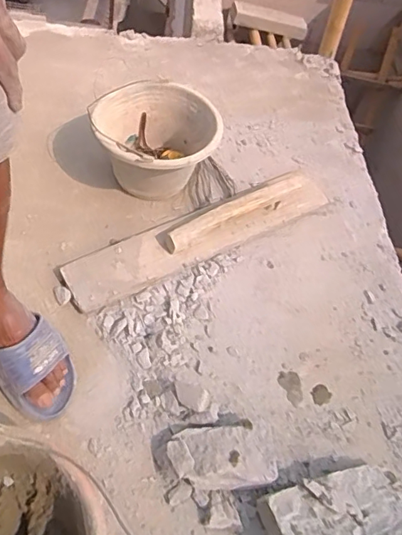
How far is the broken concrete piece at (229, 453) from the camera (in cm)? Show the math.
Edges: (167, 458), (274, 449)
True span ≈ 15.5 cm
Span in the image = √((274 - 167)² + (458 - 449)²) = 107 px
Focal length ≈ 500 px
Depth = focal length × true span / span in the image = 500 × 15.5 / 107 = 72.4 cm
